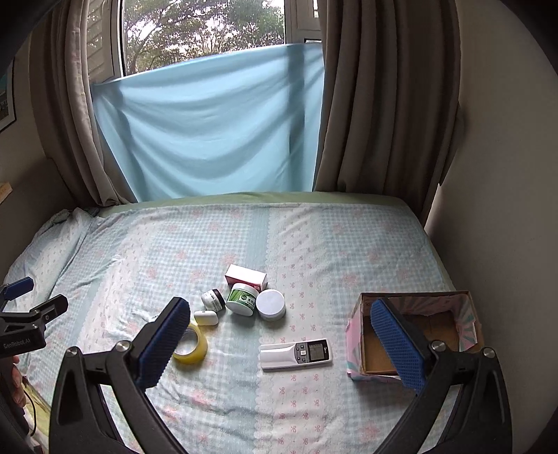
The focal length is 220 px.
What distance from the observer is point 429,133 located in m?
0.628

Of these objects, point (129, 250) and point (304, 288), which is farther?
point (129, 250)

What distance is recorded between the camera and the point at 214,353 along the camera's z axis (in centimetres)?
43.5

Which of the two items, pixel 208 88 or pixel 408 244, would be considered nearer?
pixel 408 244

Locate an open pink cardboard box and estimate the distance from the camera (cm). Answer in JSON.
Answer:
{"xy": [439, 327], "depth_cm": 41.1}

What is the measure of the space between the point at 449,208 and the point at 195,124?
1218 millimetres

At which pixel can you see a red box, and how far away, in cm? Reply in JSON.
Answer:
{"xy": [246, 275], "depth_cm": 54.8}

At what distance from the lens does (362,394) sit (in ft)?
1.130

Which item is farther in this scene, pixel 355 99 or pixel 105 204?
pixel 105 204

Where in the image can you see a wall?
[506,210]

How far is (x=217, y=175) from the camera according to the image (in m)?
1.065

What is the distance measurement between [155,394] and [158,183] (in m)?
1.106

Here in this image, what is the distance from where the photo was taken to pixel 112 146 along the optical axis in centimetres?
85.7

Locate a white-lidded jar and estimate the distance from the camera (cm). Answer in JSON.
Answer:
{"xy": [271, 304], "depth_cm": 48.7}

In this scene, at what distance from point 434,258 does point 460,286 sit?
0.258 meters

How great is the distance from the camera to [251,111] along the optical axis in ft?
2.760

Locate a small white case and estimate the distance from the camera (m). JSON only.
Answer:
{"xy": [206, 318], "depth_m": 0.472}

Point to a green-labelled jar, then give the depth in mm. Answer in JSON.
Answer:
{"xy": [241, 299], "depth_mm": 473}

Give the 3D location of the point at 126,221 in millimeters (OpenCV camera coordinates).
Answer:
(-696, -77, 790)

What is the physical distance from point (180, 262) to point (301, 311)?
404 millimetres

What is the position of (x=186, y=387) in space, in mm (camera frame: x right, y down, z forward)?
(-213, 338, 365)

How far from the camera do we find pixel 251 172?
41.54 inches

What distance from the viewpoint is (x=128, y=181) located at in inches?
41.98
